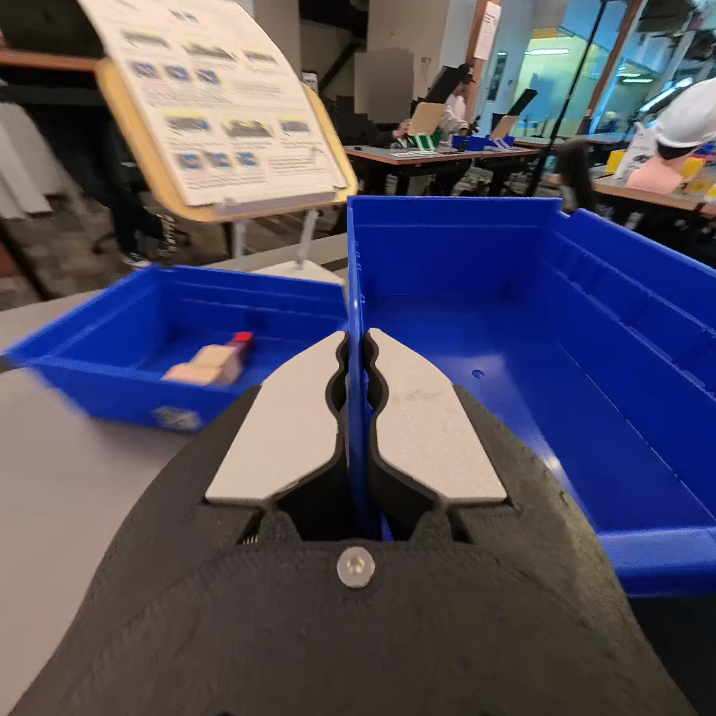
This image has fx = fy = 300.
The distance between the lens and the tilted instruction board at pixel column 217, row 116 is 451 millimetres.
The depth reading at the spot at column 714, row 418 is 164 millimetres.
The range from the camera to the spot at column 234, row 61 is 489 millimetres.
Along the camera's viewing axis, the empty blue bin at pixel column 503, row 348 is 273 millimetres out.
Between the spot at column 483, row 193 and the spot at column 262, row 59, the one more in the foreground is the spot at column 262, row 59.
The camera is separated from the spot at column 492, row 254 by 319 millimetres.
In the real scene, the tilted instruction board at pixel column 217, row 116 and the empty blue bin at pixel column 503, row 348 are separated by 525 millimetres, point to point.
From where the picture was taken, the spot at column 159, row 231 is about 2164 millimetres away.
